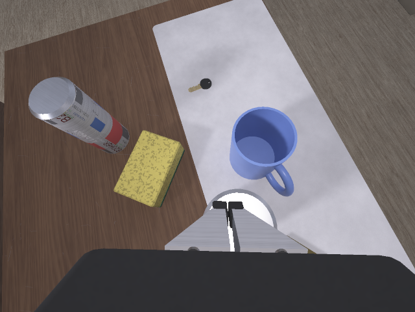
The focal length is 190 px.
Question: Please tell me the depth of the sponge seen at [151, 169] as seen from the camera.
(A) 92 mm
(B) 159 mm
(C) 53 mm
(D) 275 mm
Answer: (D) 275 mm

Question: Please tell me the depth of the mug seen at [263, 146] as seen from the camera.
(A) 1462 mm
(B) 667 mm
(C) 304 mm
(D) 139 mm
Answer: (C) 304 mm

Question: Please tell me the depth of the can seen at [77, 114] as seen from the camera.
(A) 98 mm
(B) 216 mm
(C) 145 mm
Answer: (B) 216 mm

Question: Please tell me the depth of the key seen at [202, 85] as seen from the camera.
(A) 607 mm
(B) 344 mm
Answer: (B) 344 mm

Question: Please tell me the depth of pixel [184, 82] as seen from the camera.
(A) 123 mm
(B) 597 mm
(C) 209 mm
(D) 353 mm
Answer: (D) 353 mm

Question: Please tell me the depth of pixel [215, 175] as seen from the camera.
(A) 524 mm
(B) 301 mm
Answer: (B) 301 mm

